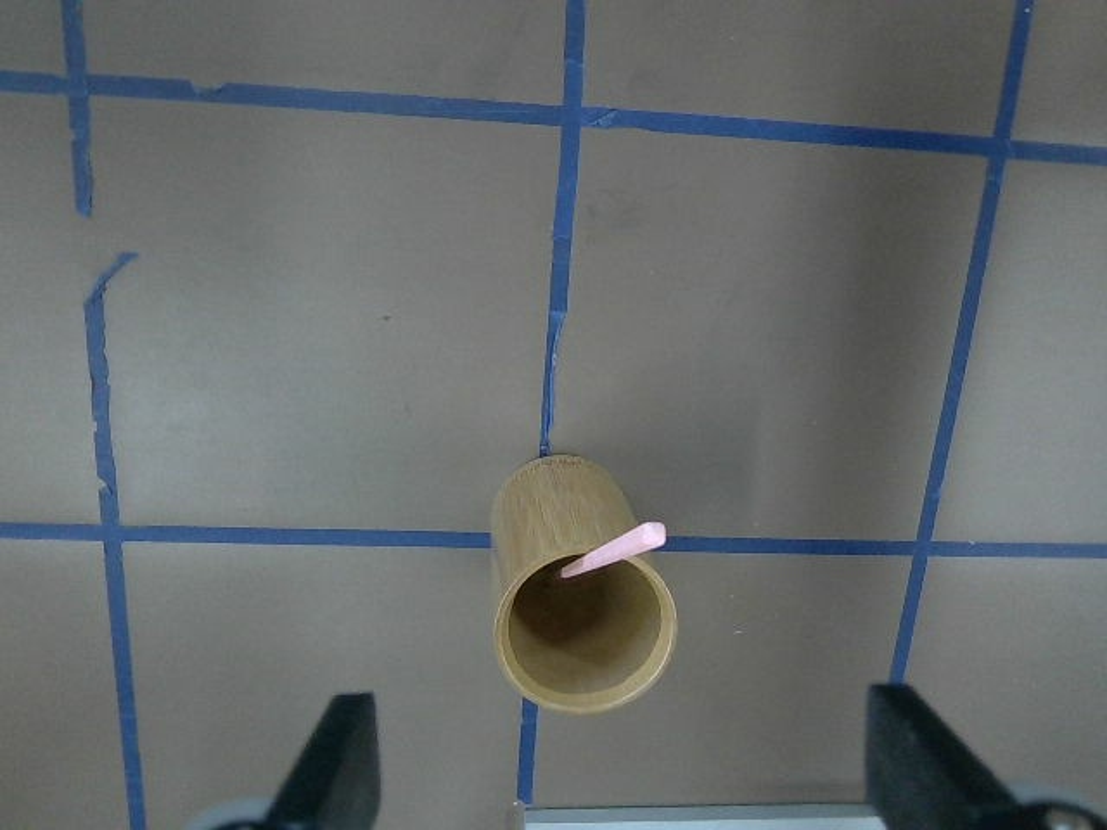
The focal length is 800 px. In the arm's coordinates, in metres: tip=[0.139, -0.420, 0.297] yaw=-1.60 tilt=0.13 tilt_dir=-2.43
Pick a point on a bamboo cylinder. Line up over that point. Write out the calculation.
Bamboo cylinder: at (585, 640)
Where the gripper would land: (533, 411)
Error right in the image ≈ 0.019 m
Error up in the image ≈ -0.107 m
Image right, in the arm's axes = (cos(yaw), sin(yaw)) = (cos(-1.60), sin(-1.60)) = (-0.029, -1.000)
Image up, in the arm's axes = (-sin(yaw), cos(yaw)) = (1.000, -0.029)
Move = error right × image right + error up × image up = 0.019 × (-0.029, -1.000) + (-0.107) × (1.000, -0.029) = (-0.108, -0.016) m
New position = tip + move = (0.139, -0.420) + (-0.108, -0.016) = (0.031, -0.436) m
Distance to move = √((-0.108)² + (-0.016)²) = 0.109 m
Already lined up (within 0.02 m)? 0.109 ≥ 0.02, so no
